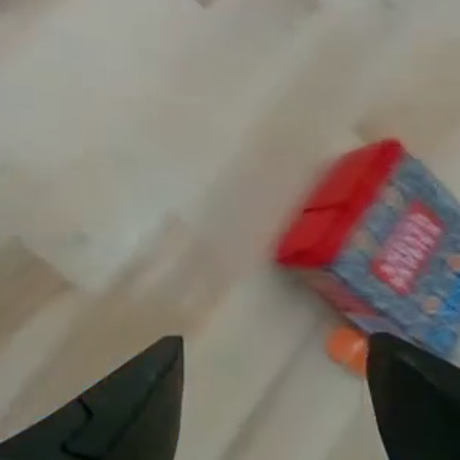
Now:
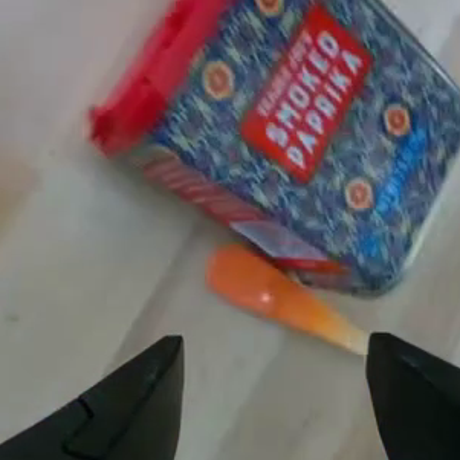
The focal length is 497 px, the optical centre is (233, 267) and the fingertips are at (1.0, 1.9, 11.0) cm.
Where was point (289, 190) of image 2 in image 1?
[394, 301]
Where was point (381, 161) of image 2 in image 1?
[446, 286]
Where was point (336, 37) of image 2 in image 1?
[426, 216]
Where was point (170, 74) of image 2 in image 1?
[337, 237]
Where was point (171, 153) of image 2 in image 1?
[335, 278]
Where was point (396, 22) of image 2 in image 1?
out of view
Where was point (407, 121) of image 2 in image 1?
out of view
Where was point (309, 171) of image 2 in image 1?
[406, 291]
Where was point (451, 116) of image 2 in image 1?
out of view
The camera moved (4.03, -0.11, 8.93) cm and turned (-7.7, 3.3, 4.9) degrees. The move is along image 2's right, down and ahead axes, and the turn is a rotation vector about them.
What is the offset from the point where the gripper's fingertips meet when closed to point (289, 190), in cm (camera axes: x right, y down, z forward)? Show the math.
Match in image 1: (394, 301)
Lens distortion: small
Without the rotation = (394, 301) rotated by (7.7, -3.3, -4.9) degrees = (363, 222)
Parallax in x = 363 - 289 = 74 px
Pixels from centre = 363 - 233 = 130 px
Depth = (focal length · move right - pixels from centre · move ahead) / parallax = (497 · 4.03 - 130 · 8.93) / 74 = (2002.91 - 1160.9) / 74 = 842.01 / 74 = 11.4 cm
Right of the camera = (x - centre x) · depth / focal length = (289 - 233) · 11.4 / 497 = 1.3 cm
Down from the camera = (y - centre y) · depth / focal length = (190 - 267) · 11.4 / 497 = -1.8 cm
From the fingertips = (right, down, depth) - fingertips = (1.3, -1.8, 11.4) - (1.0, 1.9, 11.0) = (0.3, -3.7, 0.4) cm
Between the fingers? no
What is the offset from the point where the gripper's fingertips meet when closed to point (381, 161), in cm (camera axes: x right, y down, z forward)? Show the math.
Match in image 1: (446, 286)
Lens distortion: small
Without the rotation = (446, 286) rotated by (7.7, -3.3, -4.9) degrees = (412, 203)
Parallax in y = 203 - 161 = 42 px
Pixels from centre = 203 - 267 = -64 px
Depth = (focal length · move down - pixels from centre · move ahead) / parallax = (497 · (-0.11) - (-64) · 8.93) / 42 = (-54.67 - (-571.52)) / 42 = 516.85 / 42 = 12.3 cm
Right of the camera = (x - centre x) · depth / focal length = (381 - 233) · 12.3 / 497 = 3.7 cm
Down from the camera = (y - centre y) · depth / focal length = (161 - 267) · 12.3 / 497 = -2.6 cm
From the fingertips = (right, down, depth) - fingertips = (3.7, -2.6, 12.3) - (1.0, 1.9, 11.0) = (2.7, -4.5, 1.3) cm
Between the fingers? no
